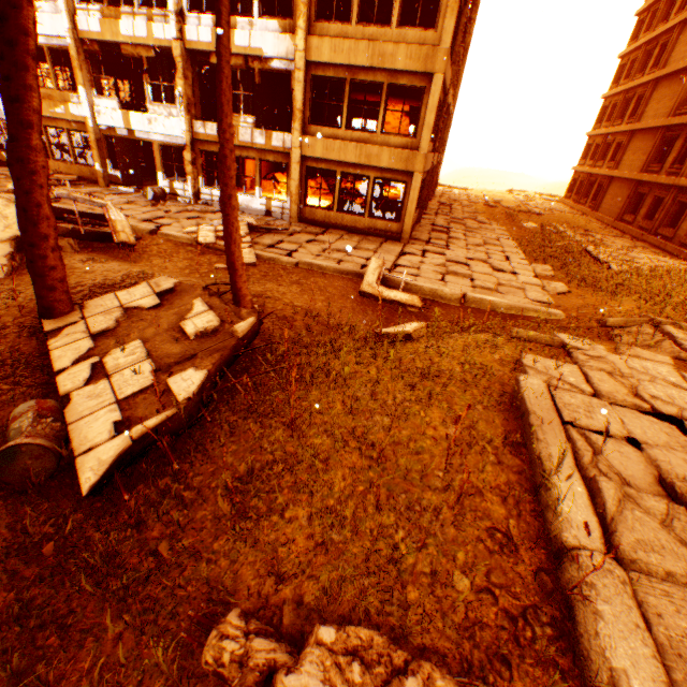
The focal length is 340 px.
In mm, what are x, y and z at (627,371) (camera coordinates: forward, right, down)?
(5449, 4504, 451)

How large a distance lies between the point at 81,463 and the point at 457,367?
15.9 ft

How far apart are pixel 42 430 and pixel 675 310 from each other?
1299 centimetres

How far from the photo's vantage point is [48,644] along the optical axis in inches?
106

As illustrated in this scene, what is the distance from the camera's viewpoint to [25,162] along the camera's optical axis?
14.8 ft

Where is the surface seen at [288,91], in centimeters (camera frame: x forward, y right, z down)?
(2156, -347, -1580)

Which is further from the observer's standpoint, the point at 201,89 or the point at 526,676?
the point at 201,89

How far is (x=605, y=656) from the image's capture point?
2184 millimetres

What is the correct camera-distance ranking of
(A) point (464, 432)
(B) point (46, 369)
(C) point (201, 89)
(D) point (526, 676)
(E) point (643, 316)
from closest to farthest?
(D) point (526, 676) < (A) point (464, 432) < (B) point (46, 369) < (E) point (643, 316) < (C) point (201, 89)

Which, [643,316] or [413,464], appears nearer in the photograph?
[413,464]

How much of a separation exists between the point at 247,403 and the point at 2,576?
106 inches

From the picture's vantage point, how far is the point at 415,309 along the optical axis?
8953mm

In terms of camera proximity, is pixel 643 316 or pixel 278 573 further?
pixel 643 316

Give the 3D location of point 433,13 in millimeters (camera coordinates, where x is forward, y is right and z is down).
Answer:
(16188, 4224, -15555)

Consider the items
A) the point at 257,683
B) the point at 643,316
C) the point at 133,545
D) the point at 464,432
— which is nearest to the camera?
the point at 257,683

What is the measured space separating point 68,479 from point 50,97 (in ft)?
66.8

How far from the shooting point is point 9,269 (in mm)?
6961

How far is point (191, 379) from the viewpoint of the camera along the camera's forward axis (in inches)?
175

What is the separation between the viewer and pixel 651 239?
787 inches

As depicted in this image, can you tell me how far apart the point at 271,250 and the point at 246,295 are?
17.7 ft

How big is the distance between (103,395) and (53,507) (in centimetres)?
128

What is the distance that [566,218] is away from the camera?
2538 cm

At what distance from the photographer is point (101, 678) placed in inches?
97.7
